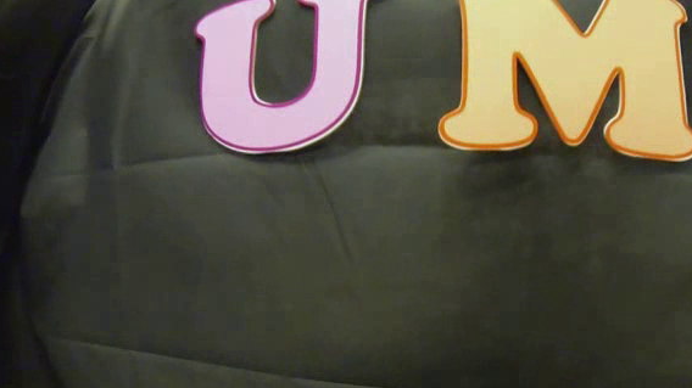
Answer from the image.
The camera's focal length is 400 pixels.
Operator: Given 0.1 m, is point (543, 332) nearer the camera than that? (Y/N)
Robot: N.
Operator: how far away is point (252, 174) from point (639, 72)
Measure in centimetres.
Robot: 49 cm.
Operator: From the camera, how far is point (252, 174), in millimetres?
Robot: 473 mm.
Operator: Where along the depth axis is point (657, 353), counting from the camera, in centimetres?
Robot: 33 cm.
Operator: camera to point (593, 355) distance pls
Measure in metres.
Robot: 0.35 m.
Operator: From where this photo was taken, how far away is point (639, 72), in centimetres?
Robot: 35 cm.
